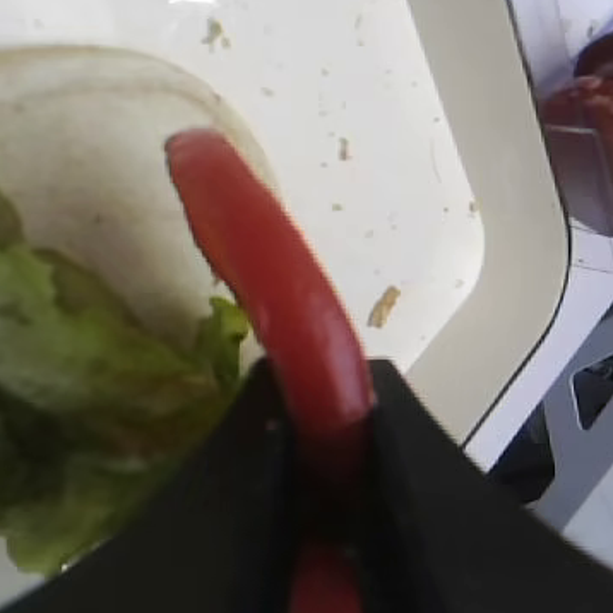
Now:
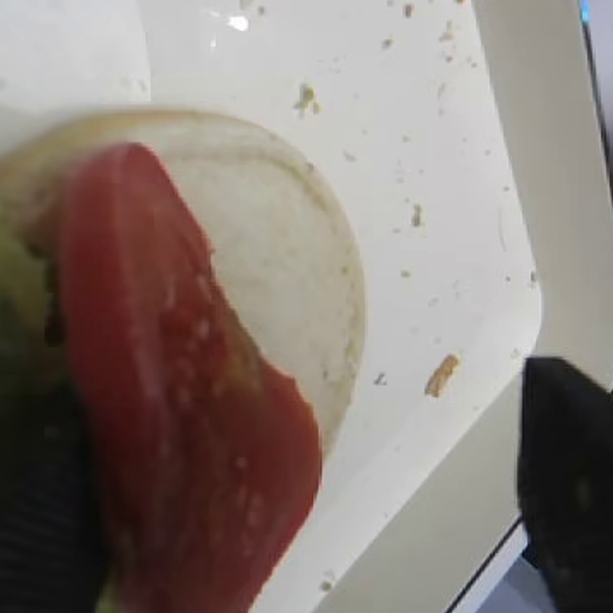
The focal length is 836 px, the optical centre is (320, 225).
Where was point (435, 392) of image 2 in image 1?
[378, 324]
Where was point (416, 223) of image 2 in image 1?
[344, 156]
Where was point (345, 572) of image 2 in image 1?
hidden
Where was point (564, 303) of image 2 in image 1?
[503, 231]
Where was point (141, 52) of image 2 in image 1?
out of view
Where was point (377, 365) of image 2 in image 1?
hidden
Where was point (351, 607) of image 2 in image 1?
hidden
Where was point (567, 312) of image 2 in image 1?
[507, 240]
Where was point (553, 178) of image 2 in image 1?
[481, 106]
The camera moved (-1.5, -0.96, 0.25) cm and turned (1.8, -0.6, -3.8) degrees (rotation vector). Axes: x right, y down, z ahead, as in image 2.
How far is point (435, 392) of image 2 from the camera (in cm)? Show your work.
Match in image 1: (378, 324)
Lens distortion: small
With the camera's turn undone = (378, 324) rotated by (-1.8, 0.6, 3.8) degrees = (379, 355)
Parallax in x = 379 - 435 = -56 px
Pixels from centre = 379 - 320 = 59 px
Depth = (focal length * move right - pixels from centre * move ahead) / parallax = (836 * (-1.5) - 59 * 0.25) / (-56) = (-1254 - 14.75) / (-56) = -1268.75 / (-56) = 22.7 cm
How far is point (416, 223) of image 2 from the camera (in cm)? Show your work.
Match in image 1: (344, 156)
Lens distortion: small
With the camera's turn undone = (344, 156) rotated by (-1.8, 0.6, 3.8) degrees = (356, 184)
Parallax in x = 356 - 416 = -60 px
Pixels from centre = 356 - 320 = 36 px
Depth = (focal length * move right - pixels from centre * move ahead) / parallax = (836 * (-1.5) - 36 * 0.25) / (-60) = (-1254 - 9) / (-60) = -1263 / (-60) = 21.1 cm
